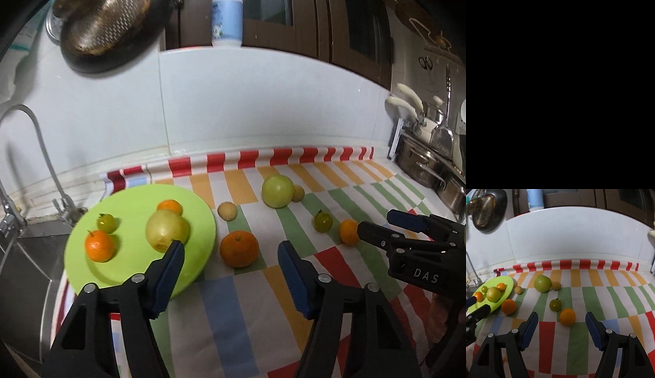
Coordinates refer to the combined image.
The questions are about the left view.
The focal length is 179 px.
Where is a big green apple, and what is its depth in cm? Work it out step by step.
Position in the image: (277, 190)
Edges: (271, 207), (282, 175)
Size in the image = √((282 - 271)² + (207 - 175)²) = 34 px
Actual size ≈ 4.9 cm
Depth = focal length · actual size / size in the image = 179 · 4.9 / 34 = 25.8 cm
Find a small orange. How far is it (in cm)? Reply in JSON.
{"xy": [348, 231], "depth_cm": 18.9}
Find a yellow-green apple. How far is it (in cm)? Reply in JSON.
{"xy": [166, 229], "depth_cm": 17.3}
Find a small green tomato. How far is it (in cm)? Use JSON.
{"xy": [106, 223], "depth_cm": 20.0}
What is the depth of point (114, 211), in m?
0.24
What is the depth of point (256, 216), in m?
0.25
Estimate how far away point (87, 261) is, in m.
0.16
